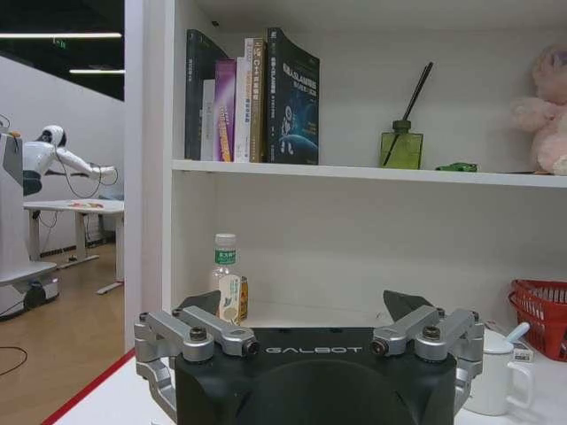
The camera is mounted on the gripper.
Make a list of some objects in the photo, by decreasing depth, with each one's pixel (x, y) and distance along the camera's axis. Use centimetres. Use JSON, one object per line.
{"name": "green glass bottle", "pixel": [400, 148], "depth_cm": 77.5}
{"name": "book", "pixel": [292, 118], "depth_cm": 71.8}
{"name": "book", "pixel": [207, 138], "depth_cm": 71.3}
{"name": "book", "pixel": [202, 54], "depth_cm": 69.5}
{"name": "book", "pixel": [226, 69], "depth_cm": 68.3}
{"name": "book", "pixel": [243, 81], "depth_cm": 67.2}
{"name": "pink plush toy", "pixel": [545, 115], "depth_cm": 67.1}
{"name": "green toy car", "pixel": [457, 166], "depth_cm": 66.7}
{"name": "book", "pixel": [254, 48], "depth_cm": 64.8}
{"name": "red plastic basket", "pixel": [542, 305], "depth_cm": 64.4}
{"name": "white mug", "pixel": [489, 395], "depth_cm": 47.9}

